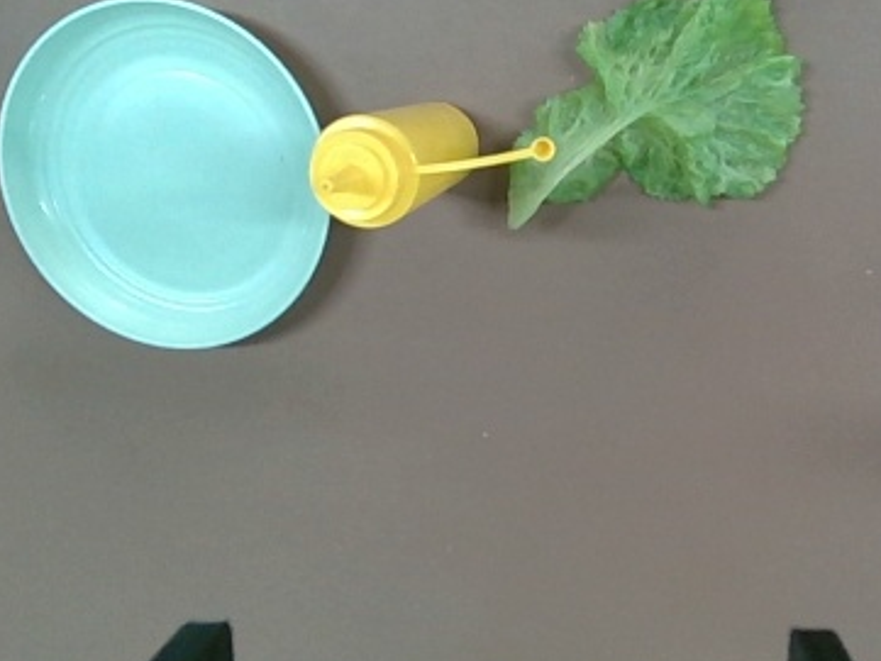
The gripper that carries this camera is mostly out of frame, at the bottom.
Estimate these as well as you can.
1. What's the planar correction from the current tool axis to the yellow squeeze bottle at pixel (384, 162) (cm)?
6.8 centimetres left, 9.2 centimetres up
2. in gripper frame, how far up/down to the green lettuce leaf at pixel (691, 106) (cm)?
12.5 centimetres up
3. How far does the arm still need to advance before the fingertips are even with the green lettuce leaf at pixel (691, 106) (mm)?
345 millimetres
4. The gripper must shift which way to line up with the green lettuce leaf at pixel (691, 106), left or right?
right
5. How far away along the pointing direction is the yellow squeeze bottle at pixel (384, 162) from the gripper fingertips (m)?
0.234 metres
